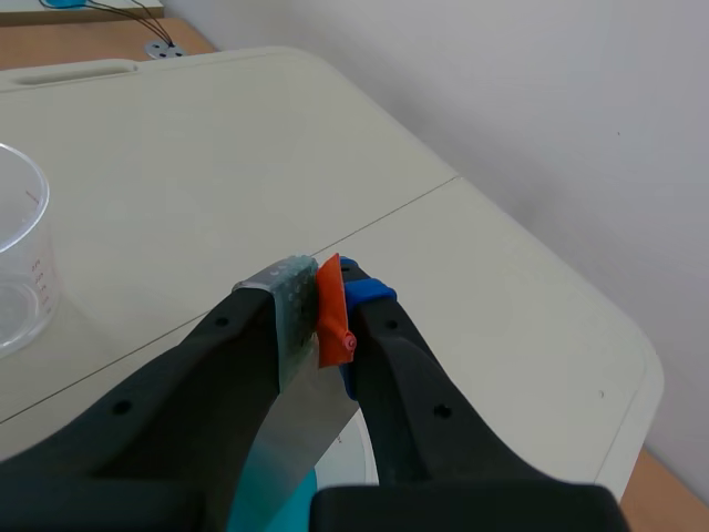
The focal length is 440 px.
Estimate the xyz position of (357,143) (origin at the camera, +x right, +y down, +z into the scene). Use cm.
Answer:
(-0.5, -12.3, 44.5)

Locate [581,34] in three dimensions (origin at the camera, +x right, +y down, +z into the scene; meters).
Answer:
(0.233, -0.243, 0.455)

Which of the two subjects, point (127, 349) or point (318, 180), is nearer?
point (127, 349)

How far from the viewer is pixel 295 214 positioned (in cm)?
36.0

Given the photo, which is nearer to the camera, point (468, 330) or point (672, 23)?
point (468, 330)

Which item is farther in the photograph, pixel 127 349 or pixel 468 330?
pixel 468 330

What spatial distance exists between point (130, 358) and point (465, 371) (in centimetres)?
22.3

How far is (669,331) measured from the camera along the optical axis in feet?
1.717

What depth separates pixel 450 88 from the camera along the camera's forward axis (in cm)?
57.9

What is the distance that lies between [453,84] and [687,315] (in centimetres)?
40.2

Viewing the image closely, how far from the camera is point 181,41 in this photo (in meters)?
0.830

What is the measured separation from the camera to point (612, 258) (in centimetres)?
53.2

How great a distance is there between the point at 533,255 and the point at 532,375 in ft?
0.442

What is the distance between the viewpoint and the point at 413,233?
39.0 centimetres

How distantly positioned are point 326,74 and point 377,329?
1.578 ft

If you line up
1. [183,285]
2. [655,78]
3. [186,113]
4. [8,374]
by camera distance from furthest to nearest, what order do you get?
1. [655,78]
2. [186,113]
3. [183,285]
4. [8,374]

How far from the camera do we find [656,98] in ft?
1.432

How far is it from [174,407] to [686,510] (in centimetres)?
78.1

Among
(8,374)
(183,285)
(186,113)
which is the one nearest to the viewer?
(8,374)

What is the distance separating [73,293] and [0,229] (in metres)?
0.056

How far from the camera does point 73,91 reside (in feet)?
1.177

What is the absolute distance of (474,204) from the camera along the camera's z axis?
17.46 inches

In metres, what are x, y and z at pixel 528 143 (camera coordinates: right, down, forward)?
(0.209, -0.150, 0.540)
